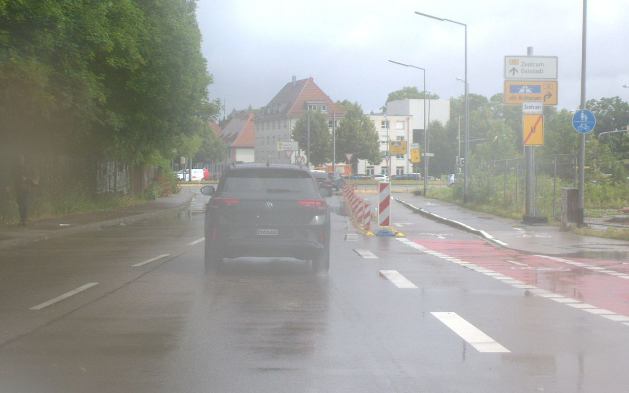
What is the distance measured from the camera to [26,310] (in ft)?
45.1

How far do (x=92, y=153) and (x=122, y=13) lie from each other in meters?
10.5

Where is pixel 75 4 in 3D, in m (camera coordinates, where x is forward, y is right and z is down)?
(33.06, -5.86, -4.66)

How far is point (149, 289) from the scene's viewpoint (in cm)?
1613

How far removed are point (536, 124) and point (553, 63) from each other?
2.38m

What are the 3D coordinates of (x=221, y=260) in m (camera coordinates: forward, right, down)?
(17.98, -1.24, 0.85)

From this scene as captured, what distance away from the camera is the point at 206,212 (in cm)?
1800

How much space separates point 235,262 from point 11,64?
37.3 ft

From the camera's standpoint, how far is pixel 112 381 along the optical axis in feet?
30.6

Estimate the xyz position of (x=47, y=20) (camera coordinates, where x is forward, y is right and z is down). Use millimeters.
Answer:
(28345, -5596, -3664)

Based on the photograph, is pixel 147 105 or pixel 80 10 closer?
pixel 80 10

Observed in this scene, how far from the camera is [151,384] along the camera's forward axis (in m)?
9.26

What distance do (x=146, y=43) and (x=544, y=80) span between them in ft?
41.0

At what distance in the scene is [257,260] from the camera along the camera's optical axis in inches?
713

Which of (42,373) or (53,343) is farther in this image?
(53,343)

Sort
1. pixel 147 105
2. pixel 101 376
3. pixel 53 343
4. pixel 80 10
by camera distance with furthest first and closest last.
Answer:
1. pixel 147 105
2. pixel 80 10
3. pixel 53 343
4. pixel 101 376

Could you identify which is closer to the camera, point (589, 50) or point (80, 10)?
point (80, 10)

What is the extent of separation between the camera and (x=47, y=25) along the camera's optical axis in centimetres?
2877

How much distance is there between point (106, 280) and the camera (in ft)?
57.5

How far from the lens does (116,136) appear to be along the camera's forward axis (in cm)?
4698

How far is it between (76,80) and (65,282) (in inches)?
744

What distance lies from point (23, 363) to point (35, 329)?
2.28 m

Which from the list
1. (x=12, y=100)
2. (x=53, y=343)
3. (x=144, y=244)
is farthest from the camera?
(x=12, y=100)
